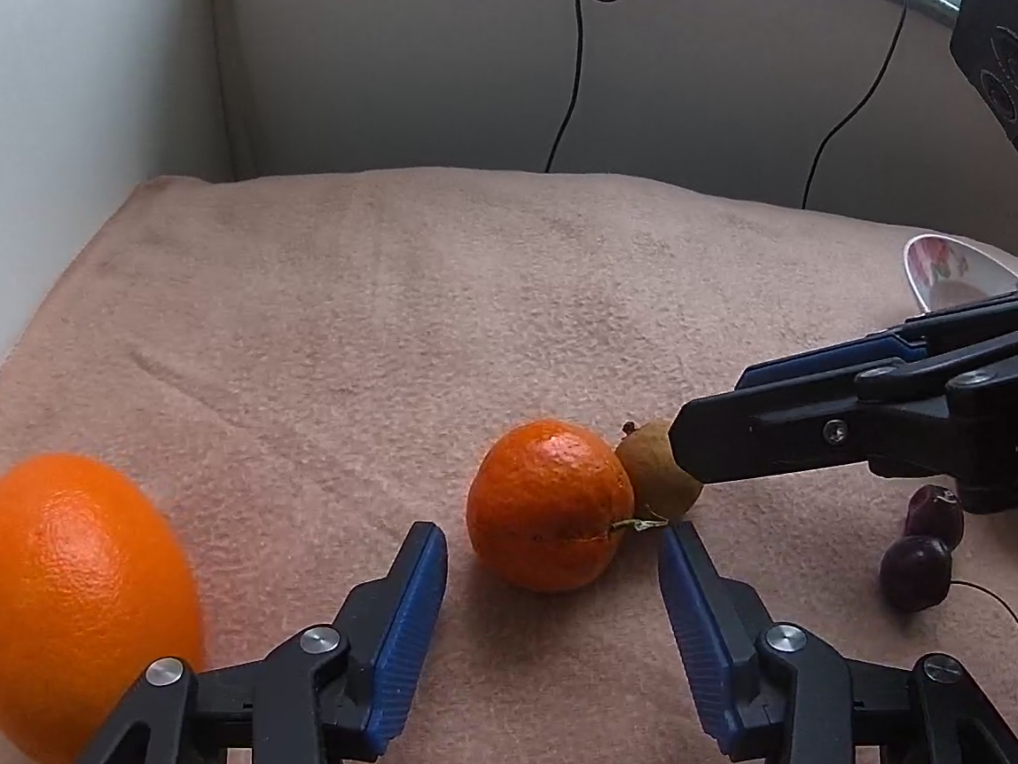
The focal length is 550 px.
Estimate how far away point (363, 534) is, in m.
0.133
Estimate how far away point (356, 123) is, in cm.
35.8
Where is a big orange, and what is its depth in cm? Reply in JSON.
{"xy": [552, 492], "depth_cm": 11.5}
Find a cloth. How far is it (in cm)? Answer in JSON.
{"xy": [305, 363], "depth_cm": 16.8}
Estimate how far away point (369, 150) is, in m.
0.376
